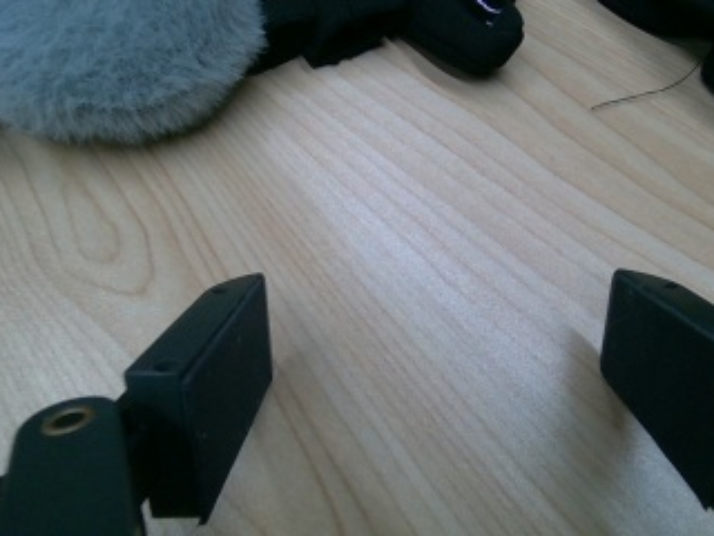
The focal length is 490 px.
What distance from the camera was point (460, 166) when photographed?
131 mm

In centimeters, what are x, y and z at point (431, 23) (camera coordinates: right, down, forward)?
(2.3, -7.4, 14.6)

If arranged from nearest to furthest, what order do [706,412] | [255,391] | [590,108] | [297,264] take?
[706,412]
[255,391]
[297,264]
[590,108]

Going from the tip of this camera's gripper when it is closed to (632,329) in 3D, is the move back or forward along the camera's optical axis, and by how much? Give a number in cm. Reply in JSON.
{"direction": "back", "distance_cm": 3.3}

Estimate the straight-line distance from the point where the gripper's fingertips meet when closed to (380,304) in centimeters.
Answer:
1.2

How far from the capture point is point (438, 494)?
91 millimetres

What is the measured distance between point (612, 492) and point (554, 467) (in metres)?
0.01

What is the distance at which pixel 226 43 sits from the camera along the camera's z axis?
13.1 cm

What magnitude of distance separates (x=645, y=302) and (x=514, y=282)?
0.126ft

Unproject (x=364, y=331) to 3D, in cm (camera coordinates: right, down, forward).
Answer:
(0.2, 1.4, 10.9)

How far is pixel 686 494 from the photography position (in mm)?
87

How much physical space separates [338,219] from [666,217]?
3.32 inches

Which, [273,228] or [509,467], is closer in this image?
[509,467]

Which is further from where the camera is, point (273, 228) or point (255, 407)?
point (273, 228)

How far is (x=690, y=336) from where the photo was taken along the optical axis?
0.07 m

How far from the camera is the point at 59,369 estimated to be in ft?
0.36

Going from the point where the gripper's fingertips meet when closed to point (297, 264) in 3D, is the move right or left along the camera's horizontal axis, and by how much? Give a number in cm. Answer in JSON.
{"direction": "left", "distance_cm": 3.2}

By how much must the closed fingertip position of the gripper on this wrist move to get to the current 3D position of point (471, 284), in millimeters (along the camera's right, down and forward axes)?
(10, -2, 2)

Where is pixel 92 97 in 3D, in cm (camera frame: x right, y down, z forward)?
(-6.5, -4.2, 12.4)

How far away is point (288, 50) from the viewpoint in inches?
6.03

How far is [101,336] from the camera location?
113 mm

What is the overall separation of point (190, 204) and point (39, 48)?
1.90 inches

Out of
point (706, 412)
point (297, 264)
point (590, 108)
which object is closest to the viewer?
point (706, 412)

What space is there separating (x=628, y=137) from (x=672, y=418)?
93 millimetres

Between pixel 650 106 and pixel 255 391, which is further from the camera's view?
pixel 650 106

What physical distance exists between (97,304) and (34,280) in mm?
18

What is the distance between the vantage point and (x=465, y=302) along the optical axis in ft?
0.36
